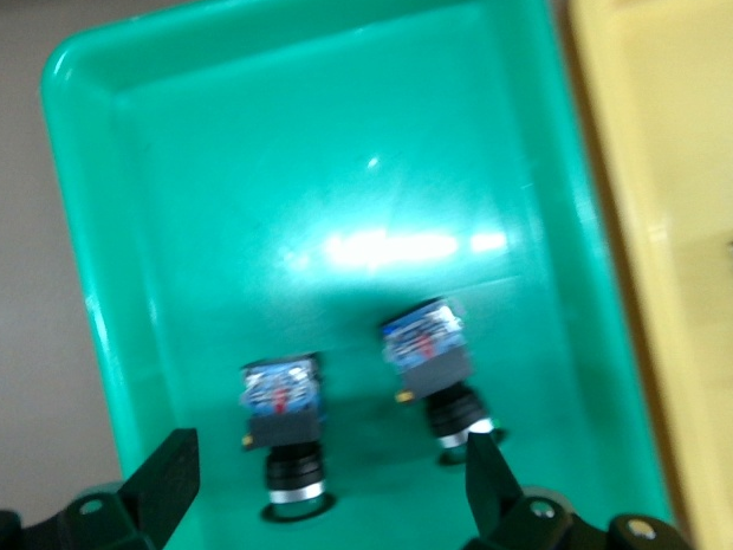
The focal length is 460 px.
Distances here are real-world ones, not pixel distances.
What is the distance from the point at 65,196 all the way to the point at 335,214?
0.443ft

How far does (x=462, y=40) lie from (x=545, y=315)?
15.3 cm

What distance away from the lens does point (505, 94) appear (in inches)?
9.53

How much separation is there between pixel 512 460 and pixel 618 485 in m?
0.052

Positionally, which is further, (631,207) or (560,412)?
(560,412)

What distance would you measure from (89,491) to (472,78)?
304mm

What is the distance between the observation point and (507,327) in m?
0.241

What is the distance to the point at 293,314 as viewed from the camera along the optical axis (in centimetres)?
24.6

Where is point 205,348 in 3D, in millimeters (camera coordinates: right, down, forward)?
(-88, 40, 247)

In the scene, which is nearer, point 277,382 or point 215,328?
point 277,382

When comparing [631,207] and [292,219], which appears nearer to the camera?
[631,207]

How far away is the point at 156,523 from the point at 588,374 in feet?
0.663

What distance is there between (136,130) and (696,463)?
331 millimetres

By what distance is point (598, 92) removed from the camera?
214 mm

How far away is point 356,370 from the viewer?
24.5 cm

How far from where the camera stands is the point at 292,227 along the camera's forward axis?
0.247m

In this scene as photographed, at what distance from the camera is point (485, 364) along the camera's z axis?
0.241 meters

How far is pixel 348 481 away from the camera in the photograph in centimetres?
24.4

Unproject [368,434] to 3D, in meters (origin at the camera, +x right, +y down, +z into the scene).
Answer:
(0.001, 0.085, 0.244)

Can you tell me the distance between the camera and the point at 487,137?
243 mm

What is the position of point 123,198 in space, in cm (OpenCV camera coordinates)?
(-13.3, -4.2, 25.0)
